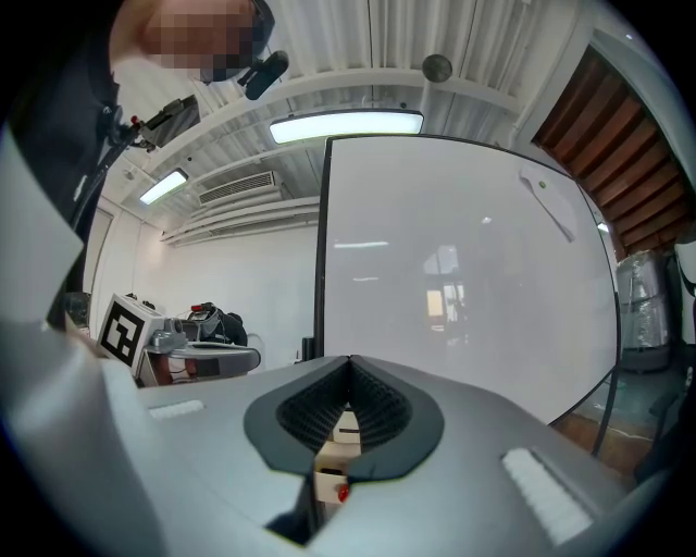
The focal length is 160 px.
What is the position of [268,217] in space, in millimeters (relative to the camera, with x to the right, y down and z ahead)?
(-1161, -810, 2089)

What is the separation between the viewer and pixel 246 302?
2155 millimetres

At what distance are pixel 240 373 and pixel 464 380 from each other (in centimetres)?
36.9

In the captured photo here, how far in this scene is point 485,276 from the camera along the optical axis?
0.286 m

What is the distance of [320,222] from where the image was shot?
0.348 metres

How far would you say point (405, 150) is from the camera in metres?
0.386

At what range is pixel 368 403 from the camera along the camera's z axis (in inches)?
3.26

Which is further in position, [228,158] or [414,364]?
[228,158]

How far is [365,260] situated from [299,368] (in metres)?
0.249

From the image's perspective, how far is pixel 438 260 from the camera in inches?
11.95

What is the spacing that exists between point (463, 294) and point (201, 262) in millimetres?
3702

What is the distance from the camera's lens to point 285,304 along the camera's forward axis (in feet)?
6.892

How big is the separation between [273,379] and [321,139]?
178.1 centimetres

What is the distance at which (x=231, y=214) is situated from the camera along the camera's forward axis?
2.000 meters

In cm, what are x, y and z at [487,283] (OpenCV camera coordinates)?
(28.3, 1.8, 28.2)

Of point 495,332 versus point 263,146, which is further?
point 263,146

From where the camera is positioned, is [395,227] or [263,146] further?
[263,146]

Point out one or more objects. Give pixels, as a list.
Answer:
- eraser (546, 208)
